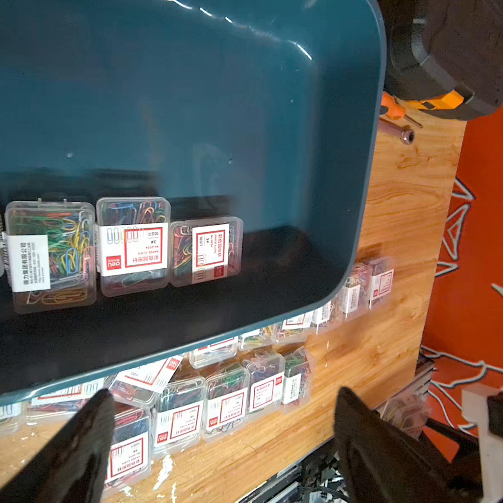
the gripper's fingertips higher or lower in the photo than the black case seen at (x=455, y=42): Lower.
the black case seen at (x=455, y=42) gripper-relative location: Right 9.5 inches, up 5.1 inches, forward 11.2 inches.
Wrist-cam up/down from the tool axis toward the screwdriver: Up.
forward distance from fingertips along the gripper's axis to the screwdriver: 12.5 inches.
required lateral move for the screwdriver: Right.
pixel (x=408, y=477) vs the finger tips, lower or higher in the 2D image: Lower.
